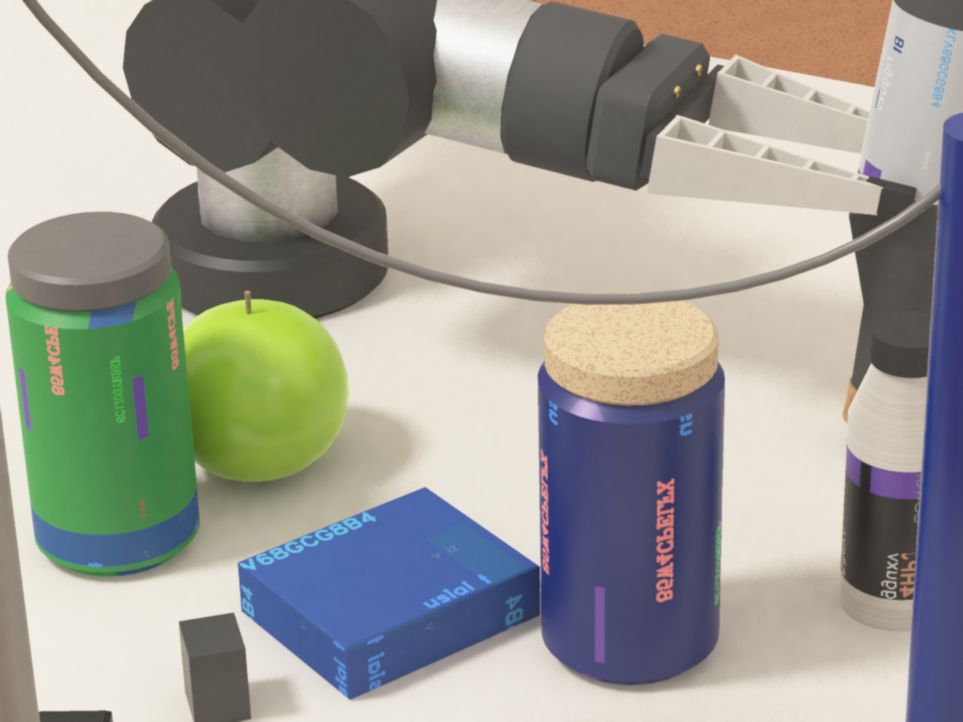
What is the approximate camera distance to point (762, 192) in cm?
112.3

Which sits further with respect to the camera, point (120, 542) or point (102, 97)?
point (102, 97)

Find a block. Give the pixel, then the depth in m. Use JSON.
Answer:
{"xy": [215, 669], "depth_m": 1.023}

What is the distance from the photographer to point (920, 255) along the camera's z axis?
3.719 ft

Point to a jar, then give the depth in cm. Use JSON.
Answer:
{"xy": [103, 392], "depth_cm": 108.0}

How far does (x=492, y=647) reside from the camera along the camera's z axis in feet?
3.532

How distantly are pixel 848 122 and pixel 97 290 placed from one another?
0.344 meters

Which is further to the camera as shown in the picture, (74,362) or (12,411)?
(12,411)

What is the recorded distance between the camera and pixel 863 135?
118.8cm

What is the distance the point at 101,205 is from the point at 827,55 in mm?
1975

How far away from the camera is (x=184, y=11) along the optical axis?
4.130ft

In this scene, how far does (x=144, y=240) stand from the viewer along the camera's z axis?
1.088 meters

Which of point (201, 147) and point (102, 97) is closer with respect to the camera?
point (201, 147)

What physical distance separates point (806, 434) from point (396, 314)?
224 millimetres

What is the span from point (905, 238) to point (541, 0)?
238.6 centimetres

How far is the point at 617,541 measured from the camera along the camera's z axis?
1.014 meters

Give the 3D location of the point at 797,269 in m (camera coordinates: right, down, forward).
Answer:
(0.101, -0.029, 0.871)

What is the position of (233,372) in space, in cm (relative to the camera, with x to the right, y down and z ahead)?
(-10.5, 0.5, 114.7)

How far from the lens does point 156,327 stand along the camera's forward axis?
108.0 cm
